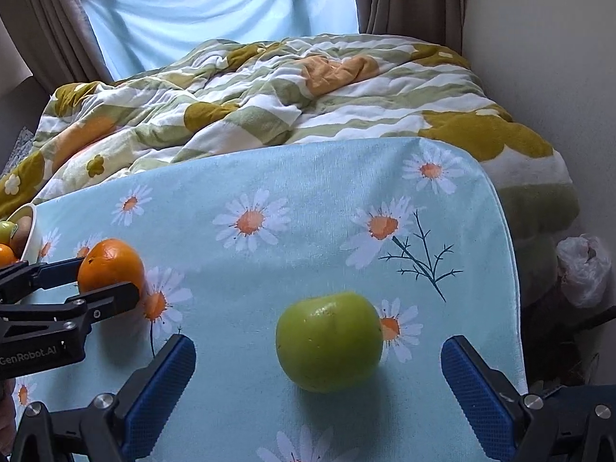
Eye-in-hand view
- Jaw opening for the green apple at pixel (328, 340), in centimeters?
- Probably around 4.9 cm.
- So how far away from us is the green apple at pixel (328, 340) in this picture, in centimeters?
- Depth: 12.0 cm.
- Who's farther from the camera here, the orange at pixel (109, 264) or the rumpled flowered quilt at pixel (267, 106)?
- The rumpled flowered quilt is the farther one.
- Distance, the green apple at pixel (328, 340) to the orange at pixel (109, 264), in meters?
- They're about 0.155 m apart.
